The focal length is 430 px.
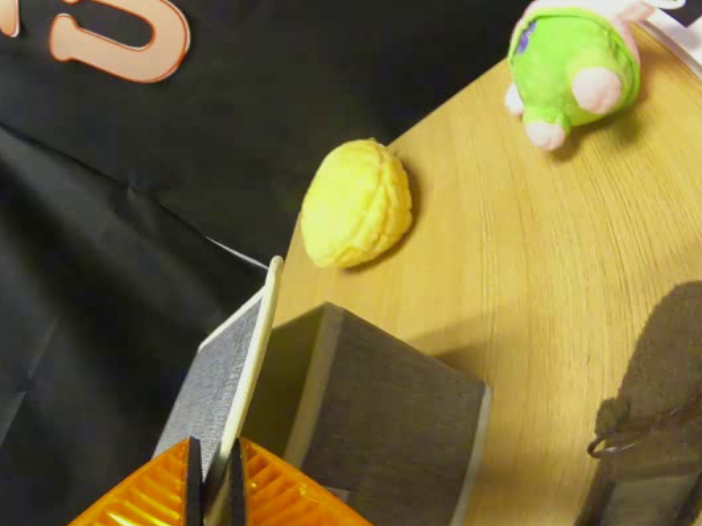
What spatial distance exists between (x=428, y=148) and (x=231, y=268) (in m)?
0.633

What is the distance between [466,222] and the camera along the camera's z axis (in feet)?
1.516

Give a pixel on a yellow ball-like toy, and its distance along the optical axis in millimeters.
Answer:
(356, 203), 485 millimeters

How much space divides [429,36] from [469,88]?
10.7cm

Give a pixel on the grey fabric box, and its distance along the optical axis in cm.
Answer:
[380, 414], 21.5 cm

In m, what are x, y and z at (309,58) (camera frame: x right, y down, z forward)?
(-0.045, -0.385, 0.643)

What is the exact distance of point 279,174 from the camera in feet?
2.975

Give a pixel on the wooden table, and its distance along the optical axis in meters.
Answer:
(545, 230), 0.366 meters

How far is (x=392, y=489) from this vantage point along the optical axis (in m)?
0.208

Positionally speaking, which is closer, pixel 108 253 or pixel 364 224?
pixel 364 224

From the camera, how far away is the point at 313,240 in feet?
1.729

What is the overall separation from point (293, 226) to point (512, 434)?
83.8 cm

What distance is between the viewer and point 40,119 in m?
0.849

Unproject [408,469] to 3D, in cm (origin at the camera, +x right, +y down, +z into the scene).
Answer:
(4.2, 13.2, 22.2)

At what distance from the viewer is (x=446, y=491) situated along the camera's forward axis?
0.246 meters

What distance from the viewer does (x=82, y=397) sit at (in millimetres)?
763

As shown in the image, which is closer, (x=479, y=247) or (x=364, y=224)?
(x=479, y=247)

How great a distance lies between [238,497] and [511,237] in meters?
0.363

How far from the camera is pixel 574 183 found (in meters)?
0.355

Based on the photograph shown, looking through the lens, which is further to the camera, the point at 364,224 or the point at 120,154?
the point at 120,154

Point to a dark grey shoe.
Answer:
(657, 426)
